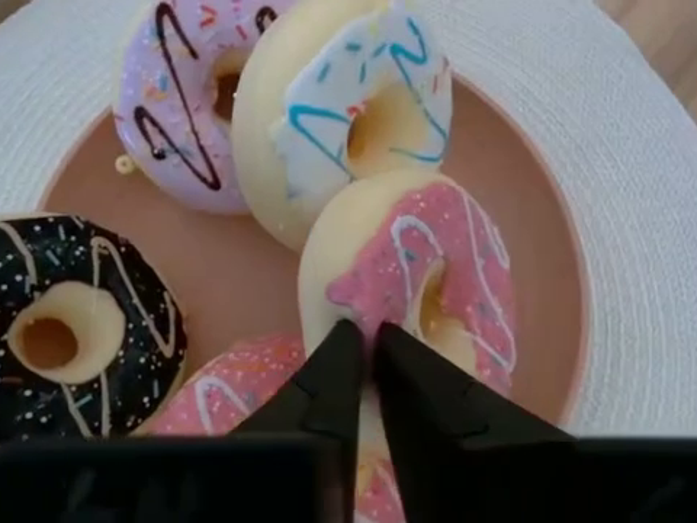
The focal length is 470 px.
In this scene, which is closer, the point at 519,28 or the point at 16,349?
the point at 16,349

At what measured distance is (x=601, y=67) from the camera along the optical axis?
215 mm

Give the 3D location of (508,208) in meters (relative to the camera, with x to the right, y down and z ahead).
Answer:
(0.061, -0.020, 0.183)

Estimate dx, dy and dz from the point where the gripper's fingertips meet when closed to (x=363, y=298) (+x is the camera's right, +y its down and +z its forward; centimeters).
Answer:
(-0.2, -1.2, -0.5)

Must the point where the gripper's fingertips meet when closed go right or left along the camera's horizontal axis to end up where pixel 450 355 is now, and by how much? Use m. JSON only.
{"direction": "right", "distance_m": 0.021}

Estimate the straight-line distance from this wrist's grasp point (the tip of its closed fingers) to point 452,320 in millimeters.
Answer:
28

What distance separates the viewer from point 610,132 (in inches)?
8.16

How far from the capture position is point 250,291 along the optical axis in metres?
0.18

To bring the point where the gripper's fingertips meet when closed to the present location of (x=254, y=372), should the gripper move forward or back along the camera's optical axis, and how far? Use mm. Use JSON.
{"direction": "forward", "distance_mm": 20}

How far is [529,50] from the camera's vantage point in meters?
0.21

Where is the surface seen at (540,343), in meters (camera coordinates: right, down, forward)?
(0.067, 0.029, 0.167)

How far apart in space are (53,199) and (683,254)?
9.74 inches

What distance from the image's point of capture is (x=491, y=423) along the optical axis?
6.2 cm

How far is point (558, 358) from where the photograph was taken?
16.5 centimetres

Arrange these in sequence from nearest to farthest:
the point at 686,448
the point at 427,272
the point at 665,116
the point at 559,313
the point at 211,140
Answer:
the point at 686,448
the point at 427,272
the point at 211,140
the point at 559,313
the point at 665,116

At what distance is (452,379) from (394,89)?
0.292 ft

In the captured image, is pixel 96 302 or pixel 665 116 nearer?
pixel 96 302

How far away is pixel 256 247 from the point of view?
0.594ft

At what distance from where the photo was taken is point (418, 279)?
115 millimetres

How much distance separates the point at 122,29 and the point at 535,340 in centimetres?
21.3

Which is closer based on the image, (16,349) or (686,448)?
(686,448)

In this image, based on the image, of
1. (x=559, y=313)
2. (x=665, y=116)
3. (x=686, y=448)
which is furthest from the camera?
(x=665, y=116)

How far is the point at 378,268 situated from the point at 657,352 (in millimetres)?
142

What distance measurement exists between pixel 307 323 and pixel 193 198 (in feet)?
0.22

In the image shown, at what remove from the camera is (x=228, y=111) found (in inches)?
5.83

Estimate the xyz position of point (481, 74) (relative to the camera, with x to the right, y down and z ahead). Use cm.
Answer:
(5.8, -8.2, 20.9)

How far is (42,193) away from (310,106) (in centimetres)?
13.2
